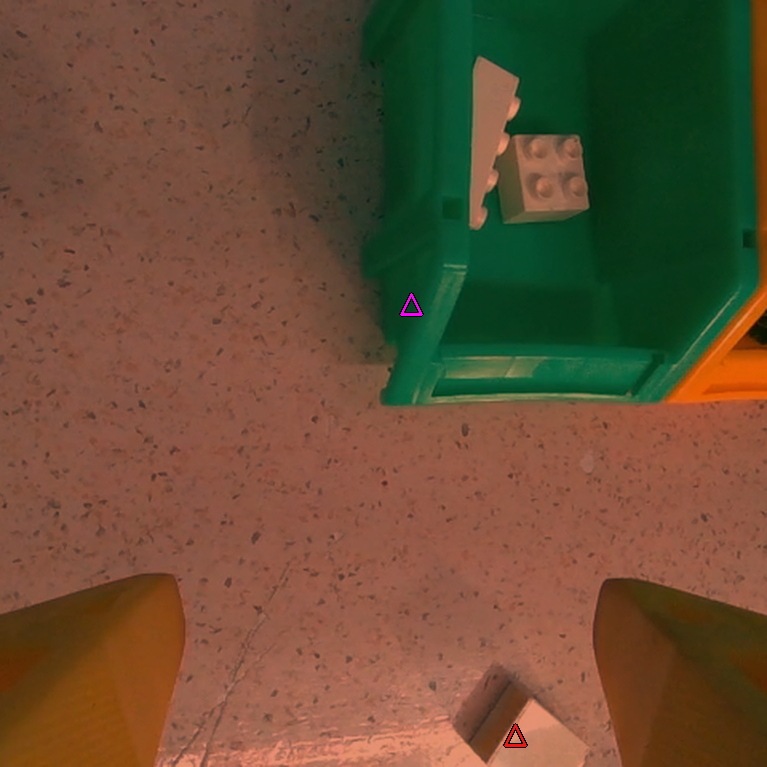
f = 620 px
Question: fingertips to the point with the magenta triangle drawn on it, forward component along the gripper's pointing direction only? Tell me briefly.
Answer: 5.2 inches.

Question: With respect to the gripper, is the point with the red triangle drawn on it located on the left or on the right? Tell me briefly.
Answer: Right!

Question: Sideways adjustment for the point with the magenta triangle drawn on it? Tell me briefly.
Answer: Approximately 0.3 inches right.

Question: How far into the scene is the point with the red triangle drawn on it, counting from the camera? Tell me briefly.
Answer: 9.7 inches.

